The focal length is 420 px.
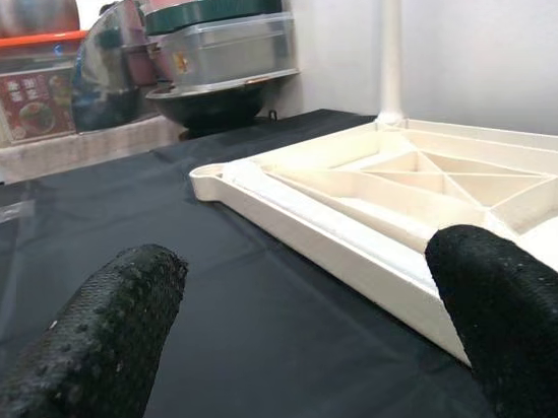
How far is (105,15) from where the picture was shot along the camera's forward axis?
49.51 inches

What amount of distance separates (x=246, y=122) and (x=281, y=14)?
27.8cm

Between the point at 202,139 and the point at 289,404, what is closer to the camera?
the point at 289,404

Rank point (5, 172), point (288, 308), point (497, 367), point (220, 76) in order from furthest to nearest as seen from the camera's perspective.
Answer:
point (5, 172)
point (220, 76)
point (288, 308)
point (497, 367)

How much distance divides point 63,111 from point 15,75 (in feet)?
0.464

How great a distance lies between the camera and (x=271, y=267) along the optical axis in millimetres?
372

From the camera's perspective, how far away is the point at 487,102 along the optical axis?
665 mm

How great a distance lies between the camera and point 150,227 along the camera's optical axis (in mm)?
496

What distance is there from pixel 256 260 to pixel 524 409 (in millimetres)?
326

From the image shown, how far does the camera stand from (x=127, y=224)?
1.696ft

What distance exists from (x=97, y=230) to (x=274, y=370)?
0.346 metres

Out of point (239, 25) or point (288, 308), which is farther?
point (239, 25)

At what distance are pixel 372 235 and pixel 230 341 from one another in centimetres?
13.1

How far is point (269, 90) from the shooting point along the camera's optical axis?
1.121 m

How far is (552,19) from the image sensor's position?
55.6 cm

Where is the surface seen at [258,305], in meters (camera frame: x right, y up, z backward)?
(-0.015, -0.075, -0.321)

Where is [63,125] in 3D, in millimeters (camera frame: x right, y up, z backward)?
(-637, 249, -1238)

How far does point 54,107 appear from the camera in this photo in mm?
1217

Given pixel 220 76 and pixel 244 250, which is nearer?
pixel 244 250

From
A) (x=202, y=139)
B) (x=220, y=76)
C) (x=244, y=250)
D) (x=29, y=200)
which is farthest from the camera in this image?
(x=220, y=76)

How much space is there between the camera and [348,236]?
316 millimetres

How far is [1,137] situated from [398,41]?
3.681 ft

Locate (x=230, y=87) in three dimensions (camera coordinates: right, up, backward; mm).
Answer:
(-116, 292, -1004)
